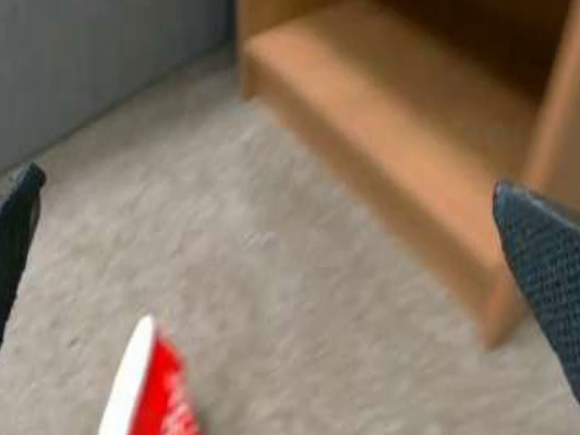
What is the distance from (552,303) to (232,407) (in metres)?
0.380

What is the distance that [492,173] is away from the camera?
0.541 meters

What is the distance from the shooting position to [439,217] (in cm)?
50.8

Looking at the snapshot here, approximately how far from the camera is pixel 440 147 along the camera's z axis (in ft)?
1.849

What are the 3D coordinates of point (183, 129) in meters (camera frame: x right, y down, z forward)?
(-0.141, -0.087, 0.684)

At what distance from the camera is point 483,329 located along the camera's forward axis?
1.615ft

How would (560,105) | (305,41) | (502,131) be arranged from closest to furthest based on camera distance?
(560,105), (502,131), (305,41)

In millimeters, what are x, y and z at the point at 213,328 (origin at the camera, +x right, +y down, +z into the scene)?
(-75, 80, 504)

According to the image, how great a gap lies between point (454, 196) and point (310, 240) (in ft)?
0.478

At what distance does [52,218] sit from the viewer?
0.586 meters

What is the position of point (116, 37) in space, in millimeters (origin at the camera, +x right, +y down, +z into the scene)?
(-223, -173, 653)

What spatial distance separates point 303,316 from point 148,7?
1.214 ft

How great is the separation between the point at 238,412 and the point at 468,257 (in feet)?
0.750

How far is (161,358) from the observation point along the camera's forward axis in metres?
0.393

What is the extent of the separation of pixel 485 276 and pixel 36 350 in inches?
16.31

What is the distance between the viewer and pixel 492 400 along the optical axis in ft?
1.512

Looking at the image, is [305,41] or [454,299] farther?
[305,41]

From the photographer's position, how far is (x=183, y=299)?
0.523 metres

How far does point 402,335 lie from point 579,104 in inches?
8.09

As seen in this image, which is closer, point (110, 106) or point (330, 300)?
point (330, 300)

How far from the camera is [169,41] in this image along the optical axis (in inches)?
28.04

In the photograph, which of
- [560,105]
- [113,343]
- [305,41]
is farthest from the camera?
[305,41]

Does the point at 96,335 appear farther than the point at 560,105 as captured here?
Yes
